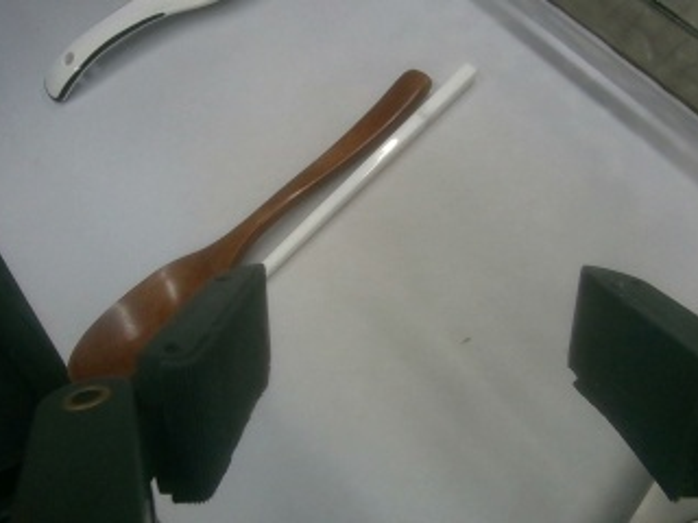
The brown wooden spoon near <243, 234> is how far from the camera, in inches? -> Approximately 7.6 in.
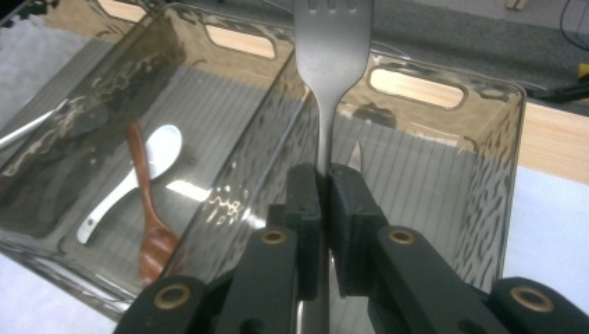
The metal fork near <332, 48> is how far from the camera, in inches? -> Approximately 4.1 in.
